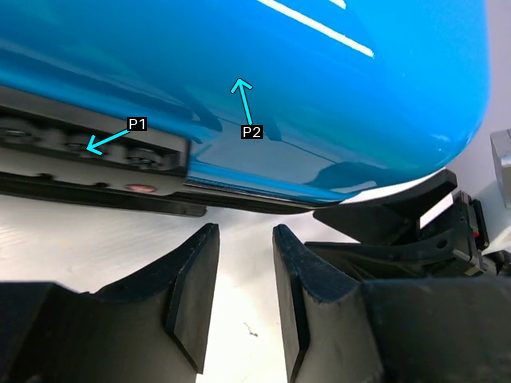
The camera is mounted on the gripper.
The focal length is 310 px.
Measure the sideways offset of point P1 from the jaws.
2.0 inches left

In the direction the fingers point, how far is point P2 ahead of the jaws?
0.4 inches

